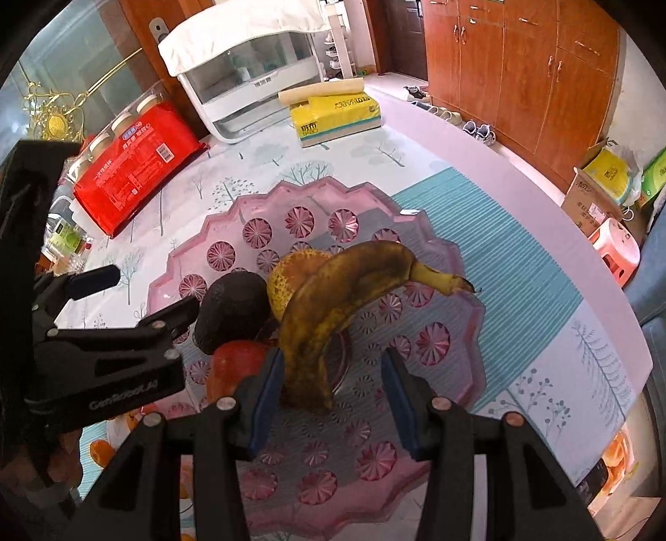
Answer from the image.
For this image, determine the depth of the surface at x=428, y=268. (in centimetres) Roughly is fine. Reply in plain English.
The distance from the camera to the surface at x=428, y=268 is 15 centimetres.
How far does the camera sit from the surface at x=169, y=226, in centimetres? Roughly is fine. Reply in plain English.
Measured from the camera, the surface at x=169, y=226 is 37 centimetres away.
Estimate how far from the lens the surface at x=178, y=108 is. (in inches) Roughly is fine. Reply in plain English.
From where the picture was taken, the surface at x=178, y=108 is about 17 inches away.
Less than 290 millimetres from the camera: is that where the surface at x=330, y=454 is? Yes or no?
yes
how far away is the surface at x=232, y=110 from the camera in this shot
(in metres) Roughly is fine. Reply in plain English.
The distance between the lens and the surface at x=232, y=110 is 0.38 metres.
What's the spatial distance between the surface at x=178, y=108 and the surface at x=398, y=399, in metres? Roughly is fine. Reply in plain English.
The Euclidean distance from the surface at x=178, y=108 to the surface at x=398, y=399 measures 0.68 metres.
